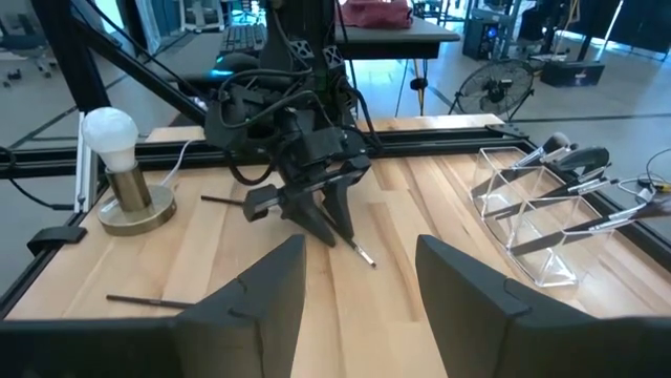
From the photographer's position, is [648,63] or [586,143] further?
[648,63]

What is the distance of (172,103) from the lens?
51.7cm

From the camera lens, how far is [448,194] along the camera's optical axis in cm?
51.5

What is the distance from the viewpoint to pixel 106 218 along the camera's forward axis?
440mm

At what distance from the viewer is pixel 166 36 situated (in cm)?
407.5

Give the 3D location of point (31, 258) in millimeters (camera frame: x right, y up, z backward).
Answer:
(-365, -82, -410)

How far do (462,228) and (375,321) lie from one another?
193 millimetres

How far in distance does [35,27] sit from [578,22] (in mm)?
5842

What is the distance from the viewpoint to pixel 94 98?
1.616 ft

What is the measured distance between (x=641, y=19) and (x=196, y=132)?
5.601 meters

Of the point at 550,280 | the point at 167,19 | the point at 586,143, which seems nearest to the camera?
the point at 550,280

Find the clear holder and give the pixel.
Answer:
[533,223]

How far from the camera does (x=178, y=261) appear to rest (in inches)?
15.78

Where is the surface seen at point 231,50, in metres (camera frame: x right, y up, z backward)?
(-0.266, 0.368, -0.891)

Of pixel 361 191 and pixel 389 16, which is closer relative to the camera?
pixel 361 191

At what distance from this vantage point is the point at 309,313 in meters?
0.344

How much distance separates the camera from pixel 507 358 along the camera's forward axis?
0.202 ft

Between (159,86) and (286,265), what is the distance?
1.692 ft
